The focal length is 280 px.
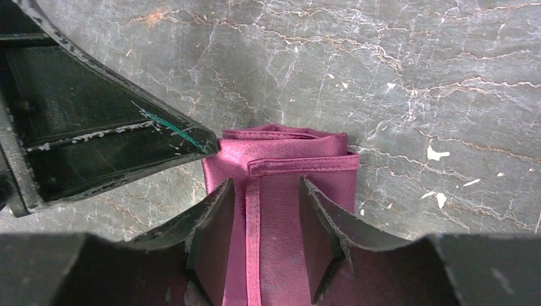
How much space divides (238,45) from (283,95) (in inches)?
2.02

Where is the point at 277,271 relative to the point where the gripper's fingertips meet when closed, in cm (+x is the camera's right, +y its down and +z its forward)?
(0.6, 5.2, 1.1)

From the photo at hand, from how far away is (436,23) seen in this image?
153 mm

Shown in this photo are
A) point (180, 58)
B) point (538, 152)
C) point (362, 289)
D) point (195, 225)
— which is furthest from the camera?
point (180, 58)

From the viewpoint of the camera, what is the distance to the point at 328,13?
0.573 feet

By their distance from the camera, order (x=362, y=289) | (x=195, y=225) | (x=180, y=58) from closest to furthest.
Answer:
(x=362, y=289) → (x=195, y=225) → (x=180, y=58)

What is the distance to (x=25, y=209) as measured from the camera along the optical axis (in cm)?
10.1

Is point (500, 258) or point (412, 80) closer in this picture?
point (500, 258)

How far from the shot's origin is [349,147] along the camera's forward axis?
16.8 cm

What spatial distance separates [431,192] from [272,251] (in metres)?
0.095

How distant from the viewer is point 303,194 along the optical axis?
12.2 cm

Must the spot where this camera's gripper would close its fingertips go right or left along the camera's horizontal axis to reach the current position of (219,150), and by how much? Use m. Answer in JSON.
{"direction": "left", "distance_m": 0.027}

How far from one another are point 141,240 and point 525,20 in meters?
0.198

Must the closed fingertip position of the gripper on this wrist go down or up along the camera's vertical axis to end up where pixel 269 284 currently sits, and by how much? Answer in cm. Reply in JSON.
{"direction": "down", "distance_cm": 6.0}

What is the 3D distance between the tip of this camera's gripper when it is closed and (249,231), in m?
0.029

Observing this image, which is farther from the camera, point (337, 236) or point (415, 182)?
point (415, 182)

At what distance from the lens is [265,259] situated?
0.521ft

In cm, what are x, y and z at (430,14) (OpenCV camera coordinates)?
(9.1, -7.8, 15.4)

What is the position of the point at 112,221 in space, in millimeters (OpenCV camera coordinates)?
(-135, 58, 237)

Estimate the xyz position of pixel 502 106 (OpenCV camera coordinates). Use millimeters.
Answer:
(121, -24, 142)

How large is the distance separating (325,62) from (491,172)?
11.0cm

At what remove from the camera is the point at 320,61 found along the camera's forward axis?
0.176m

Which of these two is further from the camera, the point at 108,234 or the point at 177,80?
the point at 108,234

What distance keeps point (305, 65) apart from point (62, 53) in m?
0.128

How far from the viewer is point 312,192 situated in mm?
120

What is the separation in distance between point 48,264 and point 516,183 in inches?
7.29

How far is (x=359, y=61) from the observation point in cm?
16.7
